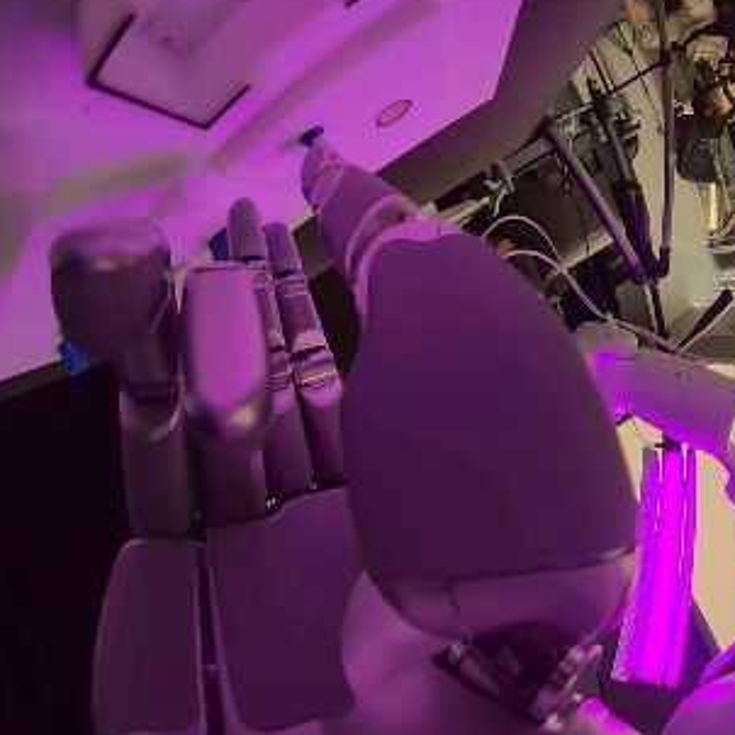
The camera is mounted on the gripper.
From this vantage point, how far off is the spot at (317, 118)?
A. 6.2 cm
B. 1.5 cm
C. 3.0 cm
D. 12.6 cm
D.
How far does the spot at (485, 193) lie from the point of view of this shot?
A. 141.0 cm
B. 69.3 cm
A.
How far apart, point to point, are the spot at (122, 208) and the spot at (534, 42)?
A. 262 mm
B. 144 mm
A.
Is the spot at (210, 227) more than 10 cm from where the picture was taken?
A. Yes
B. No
A.
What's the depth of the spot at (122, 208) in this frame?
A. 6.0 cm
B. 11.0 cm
B.
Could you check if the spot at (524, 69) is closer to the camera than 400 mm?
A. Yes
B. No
A.
